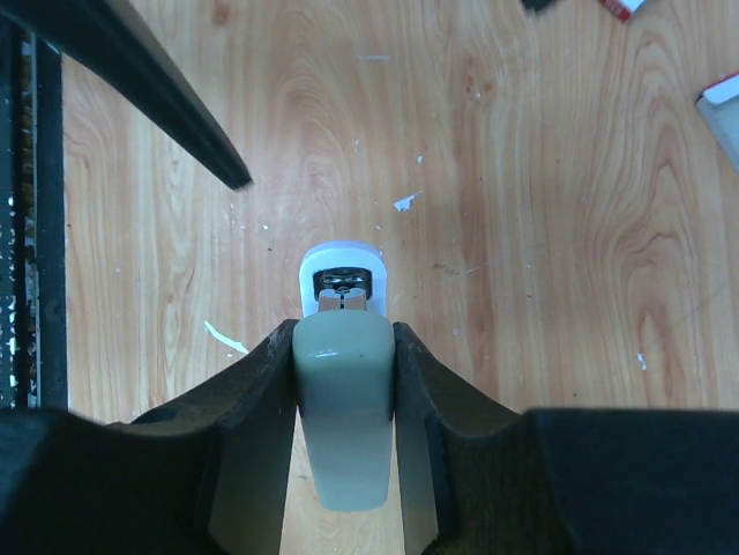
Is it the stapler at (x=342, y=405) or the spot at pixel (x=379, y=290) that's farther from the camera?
The spot at pixel (x=379, y=290).
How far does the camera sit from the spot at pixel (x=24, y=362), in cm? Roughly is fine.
30 cm.
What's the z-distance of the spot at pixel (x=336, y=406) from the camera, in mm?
124 mm.
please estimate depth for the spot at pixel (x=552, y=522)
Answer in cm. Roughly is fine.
3 cm.
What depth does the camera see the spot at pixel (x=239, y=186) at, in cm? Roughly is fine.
10 cm.
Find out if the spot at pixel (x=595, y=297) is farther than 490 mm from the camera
No.
